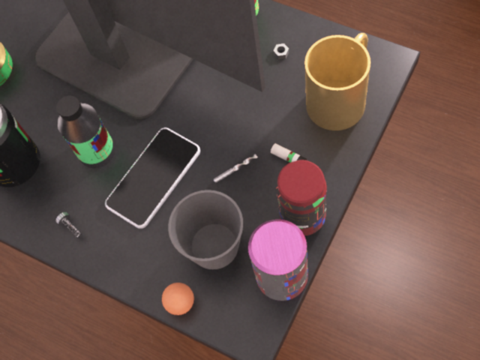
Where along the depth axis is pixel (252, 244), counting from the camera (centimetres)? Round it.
About 80 centimetres.
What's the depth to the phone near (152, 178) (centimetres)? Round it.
About 97 centimetres.
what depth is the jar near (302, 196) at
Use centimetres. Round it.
About 83 centimetres.
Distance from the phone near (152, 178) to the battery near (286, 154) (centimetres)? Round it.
About 19 centimetres.
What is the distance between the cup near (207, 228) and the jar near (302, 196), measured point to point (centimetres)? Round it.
About 17 centimetres.
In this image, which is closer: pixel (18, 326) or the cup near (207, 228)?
The cup near (207, 228).
